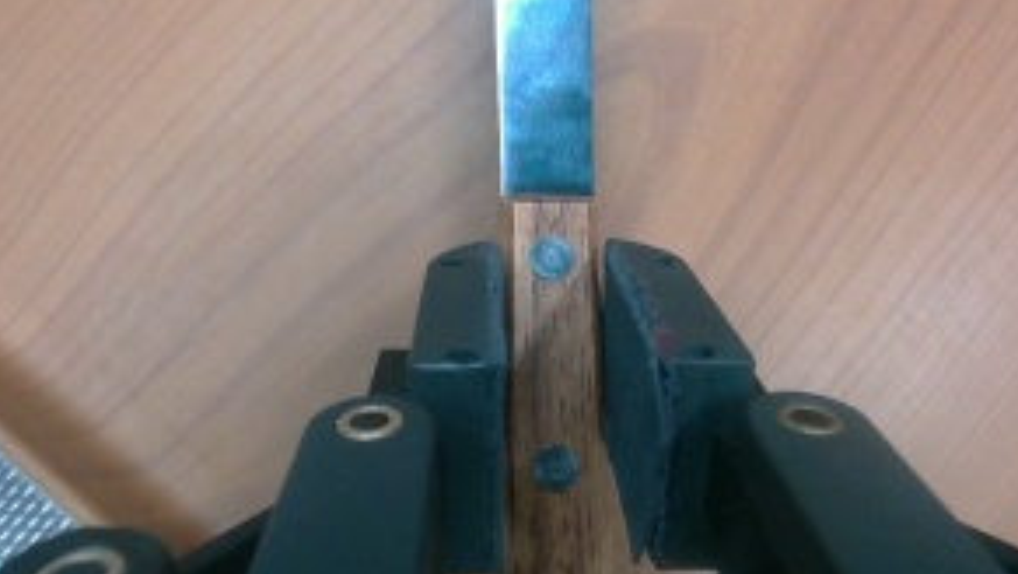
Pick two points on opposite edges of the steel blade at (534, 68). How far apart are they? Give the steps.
Actual size: about 1.4 cm
Endpoints: (498, 68), (592, 68)
Size in pixels = 592 - 498 = 94 px
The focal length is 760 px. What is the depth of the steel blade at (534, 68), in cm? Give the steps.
Distance = focal length * actual size / size in pixels = 760 * 1.4 / 94 = 11.3 cm
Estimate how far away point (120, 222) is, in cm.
14.4
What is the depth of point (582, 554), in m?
0.103
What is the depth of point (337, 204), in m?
0.147
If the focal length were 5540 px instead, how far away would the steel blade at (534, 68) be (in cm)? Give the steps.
Distance = focal length * actual size / size in pixels = 5540 * 1.4 / 94 = 82.5 cm
